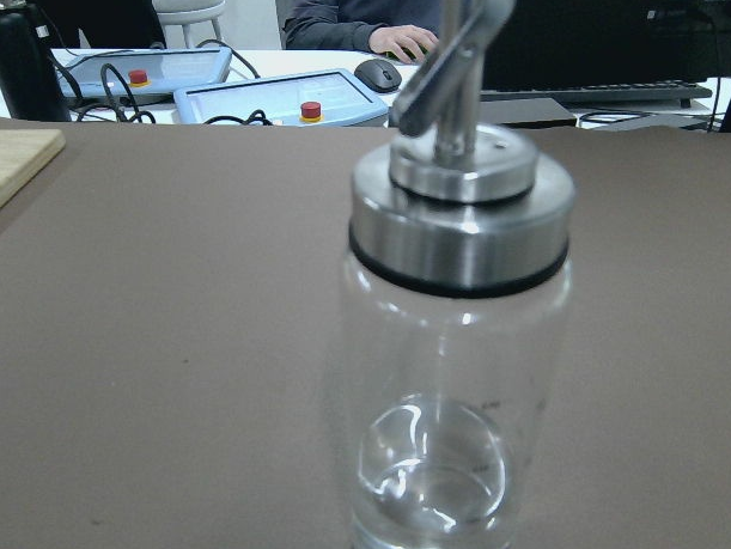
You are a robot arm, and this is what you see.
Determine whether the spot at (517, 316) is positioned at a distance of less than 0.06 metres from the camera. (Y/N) N.
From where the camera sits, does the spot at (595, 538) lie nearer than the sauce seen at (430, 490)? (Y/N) N.
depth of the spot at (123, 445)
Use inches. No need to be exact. 10 inches.
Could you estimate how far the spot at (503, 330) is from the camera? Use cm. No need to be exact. 13 centimetres.
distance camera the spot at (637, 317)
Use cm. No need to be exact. 34 centimetres.
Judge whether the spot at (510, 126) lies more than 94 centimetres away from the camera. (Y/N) N.
